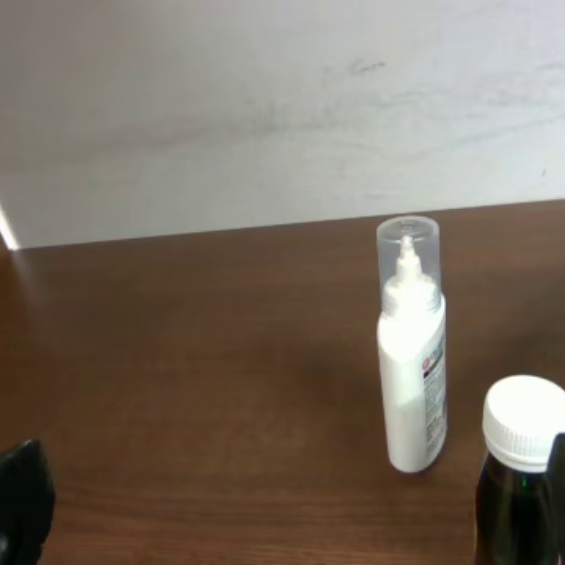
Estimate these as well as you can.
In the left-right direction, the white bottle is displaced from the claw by 0.053 metres right.
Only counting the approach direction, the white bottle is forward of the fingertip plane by 0.142 metres.
